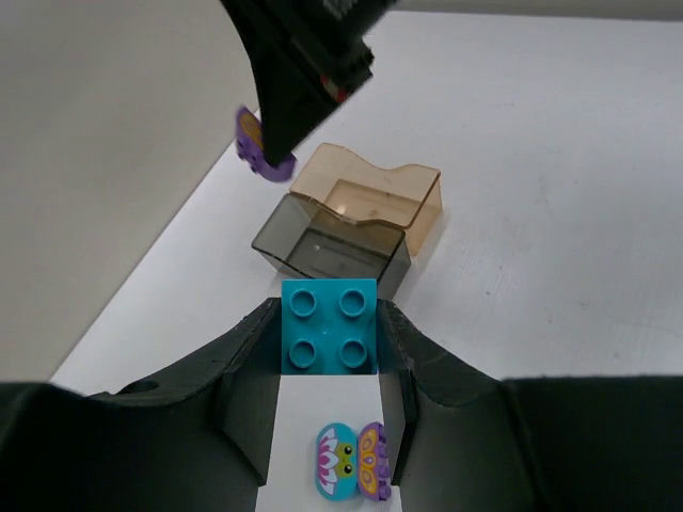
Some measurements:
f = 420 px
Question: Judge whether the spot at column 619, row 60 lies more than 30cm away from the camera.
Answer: yes

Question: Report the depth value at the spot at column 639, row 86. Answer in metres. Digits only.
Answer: 0.497

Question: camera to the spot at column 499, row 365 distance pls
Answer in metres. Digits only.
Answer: 0.392

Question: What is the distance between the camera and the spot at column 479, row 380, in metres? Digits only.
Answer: 0.076

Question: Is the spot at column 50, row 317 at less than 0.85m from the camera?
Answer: yes

